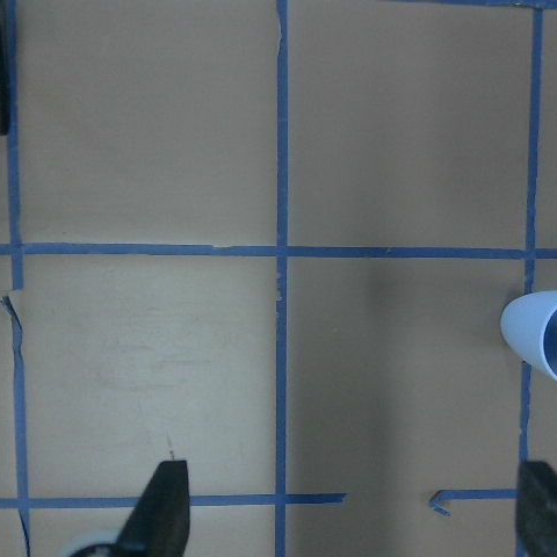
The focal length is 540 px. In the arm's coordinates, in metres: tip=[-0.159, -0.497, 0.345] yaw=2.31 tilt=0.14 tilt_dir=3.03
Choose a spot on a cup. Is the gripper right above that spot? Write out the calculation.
Cup: pixel (540, 322)
Where the gripper would land: (283, 335)
Offset right in the image ≈ 0.203 m
Offset up in the image ≈ 0.016 m
Image right, in the arm's axes = (cos(yaw), sin(yaw)) = (cos(2.31), sin(2.31)) = (-0.674, 0.739)
Image up, in the arm's axes = (-sin(yaw), cos(yaw)) = (-0.739, -0.674)
Move = offset right × image right + offset up × image up = 0.203 × (-0.674, 0.739) + 0.016 × (-0.739, -0.674) = (-0.149, 0.139) m
New position = tip + move = (-0.159, -0.497) + (-0.149, 0.139) = (-0.308, -0.358) m
Distance to move = √((-0.149)² + 0.139²) = 0.204 m
Lined up (within 0.02 m)? 0.204 ≥ 0.02, so no
